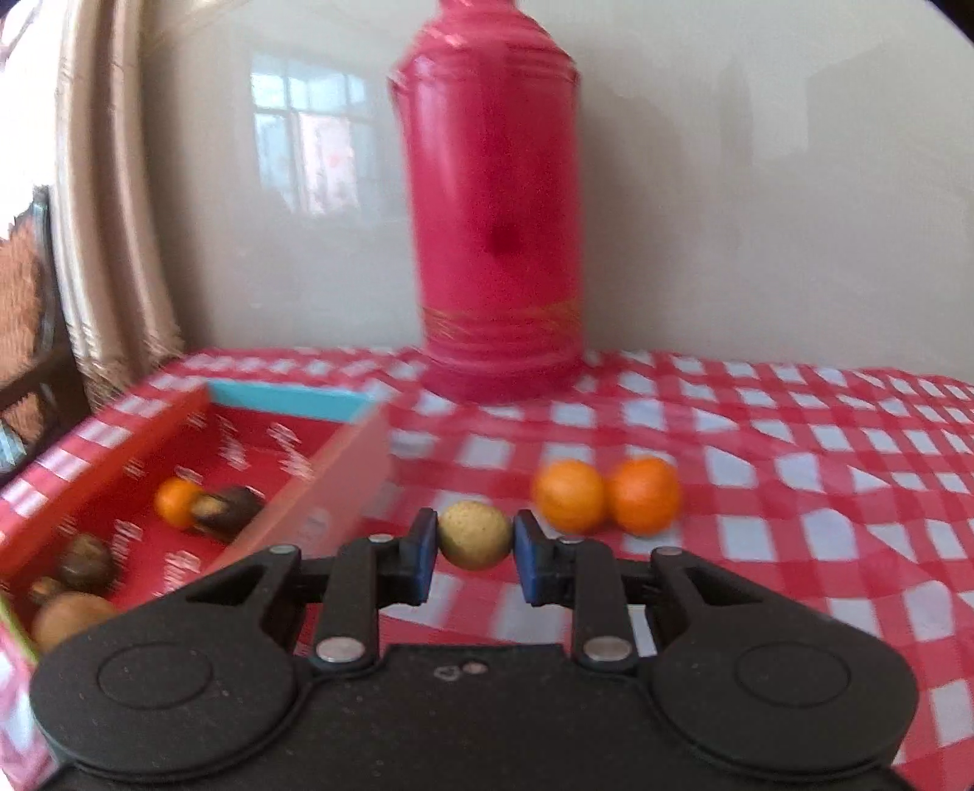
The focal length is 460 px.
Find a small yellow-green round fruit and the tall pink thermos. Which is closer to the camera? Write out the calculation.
Small yellow-green round fruit: at (475, 534), depth ~ 11.8 cm
Tall pink thermos: at (494, 213), depth ~ 26.3 cm
Compare the depths: 11.8 < 26.3
Answer: small yellow-green round fruit
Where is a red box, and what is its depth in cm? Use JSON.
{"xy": [360, 463], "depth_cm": 22.6}
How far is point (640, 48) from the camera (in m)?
0.293
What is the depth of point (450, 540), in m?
0.119
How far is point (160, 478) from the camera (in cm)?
24.9
